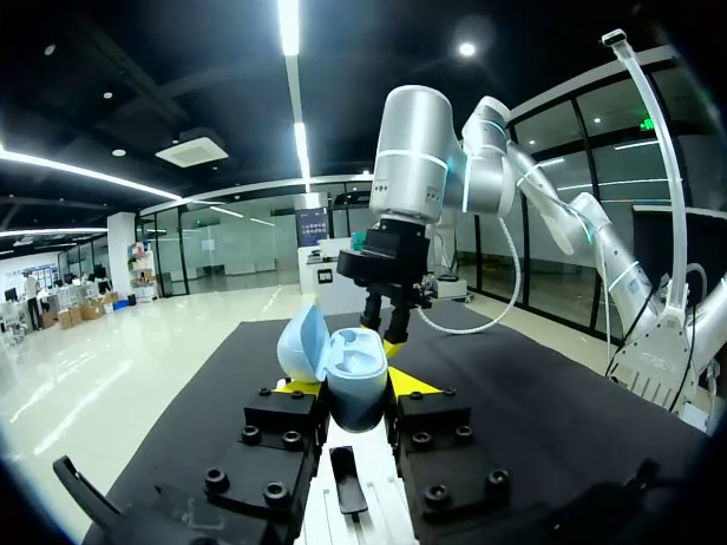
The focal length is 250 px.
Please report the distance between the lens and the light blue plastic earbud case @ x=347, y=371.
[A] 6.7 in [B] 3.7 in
[B] 3.7 in

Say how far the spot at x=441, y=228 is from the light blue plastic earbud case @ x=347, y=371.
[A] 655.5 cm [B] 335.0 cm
[B] 335.0 cm

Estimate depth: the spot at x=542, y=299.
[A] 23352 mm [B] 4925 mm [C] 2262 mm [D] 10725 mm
[C] 2262 mm

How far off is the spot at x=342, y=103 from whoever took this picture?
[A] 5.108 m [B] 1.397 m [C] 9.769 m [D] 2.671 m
[D] 2.671 m

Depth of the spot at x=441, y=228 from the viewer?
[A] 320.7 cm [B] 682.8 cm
[A] 320.7 cm

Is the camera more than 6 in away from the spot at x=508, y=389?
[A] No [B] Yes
[B] Yes

